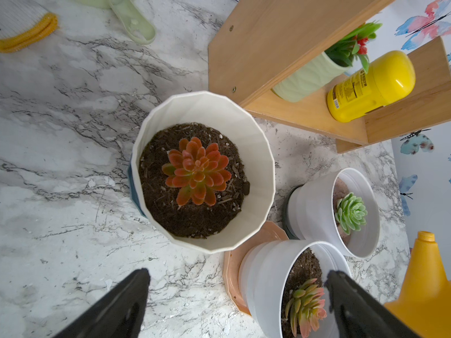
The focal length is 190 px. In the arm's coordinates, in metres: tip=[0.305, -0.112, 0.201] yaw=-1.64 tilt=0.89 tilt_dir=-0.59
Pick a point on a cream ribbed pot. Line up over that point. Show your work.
Cream ribbed pot: at (260, 163)
Spot straight below the gripper: (162, 248)
Gap right in the image ≈ 0.079 m
Gap up in the image ≈ 0.092 m
Image right, in the arm's axes = (cos(yaw), sin(yaw)) = (cos(-1.64), sin(-1.64)) = (-0.069, -0.998)
Image up, in the arm's axes = (-sin(yaw), cos(yaw)) = (0.998, -0.069)
Move = gap right × image right + gap up × image up = 0.079 × (-0.069, -0.998) + 0.092 × (0.998, -0.069) = (0.086, -0.085) m
Target = tip + move = (0.305, -0.112) + (0.086, -0.085) = (0.391, -0.197) m
Length of the move = √(0.086² + (-0.085)²) = 0.121 m
Lined up before the move (within 0.02 m)? 0.121 ≥ 0.02, so no
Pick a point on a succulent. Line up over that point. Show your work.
Succulent: at (197, 176)
Spot straight below the gripper: (162, 248)
Gap right in the image ≈ 0.002 m
Gap up in the image ≈ 0.067 m
Image right, in the arm's axes = (cos(yaw), sin(yaw)) = (cos(-1.64), sin(-1.64)) = (-0.069, -0.998)
Image up, in the arm's axes = (-sin(yaw), cos(yaw)) = (0.998, -0.069)
Move = gap right × image right + gap up × image up = 0.002 × (-0.069, -0.998) + 0.067 × (0.998, -0.069) = (0.067, -0.007) m
Target = tip + move = (0.305, -0.112) + (0.067, -0.007) = (0.372, -0.119) m
Length of the move = √(0.067² + (-0.007)²) = 0.067 m
Lined up before the move (within 0.02 m)? 0.067 ≥ 0.02, so no
